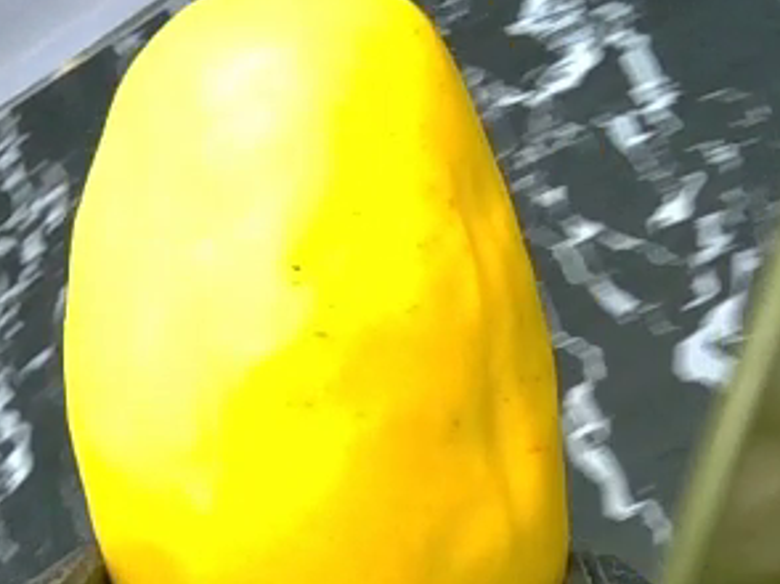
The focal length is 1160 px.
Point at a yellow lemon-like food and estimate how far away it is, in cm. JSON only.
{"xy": [306, 343], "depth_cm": 11.0}
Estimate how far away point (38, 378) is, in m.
0.522
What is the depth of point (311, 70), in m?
0.112
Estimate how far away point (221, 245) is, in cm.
11.2
